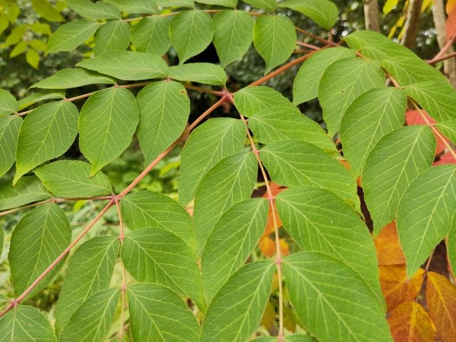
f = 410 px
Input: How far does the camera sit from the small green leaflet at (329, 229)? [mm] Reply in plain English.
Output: Approximately 221 millimeters.
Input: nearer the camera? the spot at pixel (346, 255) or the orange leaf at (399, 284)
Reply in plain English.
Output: The spot at pixel (346, 255) is nearer.
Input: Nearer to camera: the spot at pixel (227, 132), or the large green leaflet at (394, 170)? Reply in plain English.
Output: Pretty sure it's the large green leaflet at (394, 170).
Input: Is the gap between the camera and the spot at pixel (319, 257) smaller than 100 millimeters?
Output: no
